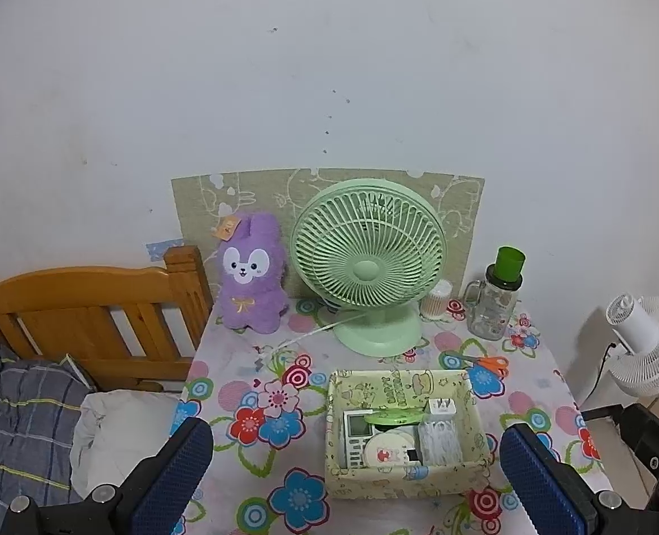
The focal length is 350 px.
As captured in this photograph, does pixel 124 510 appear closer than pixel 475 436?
Yes

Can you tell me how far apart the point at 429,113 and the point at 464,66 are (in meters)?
0.112

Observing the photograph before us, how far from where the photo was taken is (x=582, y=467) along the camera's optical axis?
1.231 feet

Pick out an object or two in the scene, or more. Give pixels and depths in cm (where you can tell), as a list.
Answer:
- cotton swab jar (435,299)
- pale yellow patterned box (400,482): 33.5 cm
- wooden bed headboard (85,315): 74.2 cm
- green-lidded bottle (496,294): 58.2 cm
- green desk fan (369,260): 45.3 cm
- purple plush rabbit (251,274): 62.0 cm

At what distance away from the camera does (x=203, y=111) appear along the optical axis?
0.544 m

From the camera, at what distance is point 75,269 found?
67.1 cm

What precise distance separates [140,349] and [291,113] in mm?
713

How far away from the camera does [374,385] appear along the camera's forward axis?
0.464 m

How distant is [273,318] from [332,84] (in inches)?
17.42

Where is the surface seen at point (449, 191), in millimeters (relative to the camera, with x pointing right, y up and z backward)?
(226, 152, -630)

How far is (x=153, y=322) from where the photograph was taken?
756 millimetres

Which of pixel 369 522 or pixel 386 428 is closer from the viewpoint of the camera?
pixel 369 522

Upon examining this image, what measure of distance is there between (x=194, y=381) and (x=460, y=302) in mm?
580

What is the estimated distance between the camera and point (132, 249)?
68.6 cm

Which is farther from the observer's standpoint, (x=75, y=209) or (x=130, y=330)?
(x=130, y=330)

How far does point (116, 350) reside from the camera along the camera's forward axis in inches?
32.14

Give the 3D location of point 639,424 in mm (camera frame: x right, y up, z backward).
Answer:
(131, -60, -90)

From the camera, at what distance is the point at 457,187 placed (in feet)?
2.048
